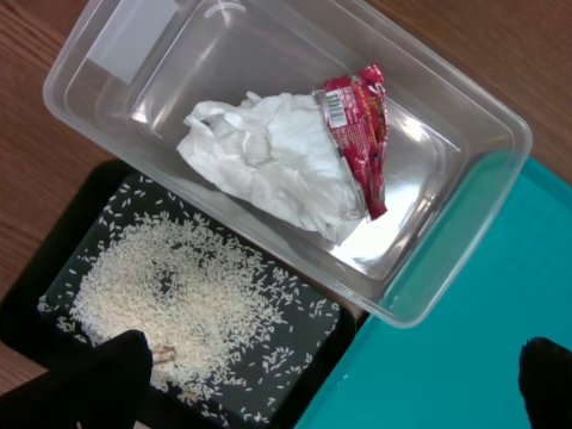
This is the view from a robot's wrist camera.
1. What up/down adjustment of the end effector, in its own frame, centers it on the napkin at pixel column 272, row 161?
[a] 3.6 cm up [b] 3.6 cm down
b
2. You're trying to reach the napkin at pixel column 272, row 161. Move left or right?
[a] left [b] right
a
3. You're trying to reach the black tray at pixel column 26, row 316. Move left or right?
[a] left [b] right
a
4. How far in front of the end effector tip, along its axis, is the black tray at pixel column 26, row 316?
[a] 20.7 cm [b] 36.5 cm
a
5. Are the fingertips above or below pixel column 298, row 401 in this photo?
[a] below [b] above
b
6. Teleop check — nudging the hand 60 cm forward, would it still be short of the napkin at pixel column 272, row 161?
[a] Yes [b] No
b
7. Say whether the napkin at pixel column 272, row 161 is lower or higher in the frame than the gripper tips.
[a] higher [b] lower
a
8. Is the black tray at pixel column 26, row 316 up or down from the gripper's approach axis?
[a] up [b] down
b
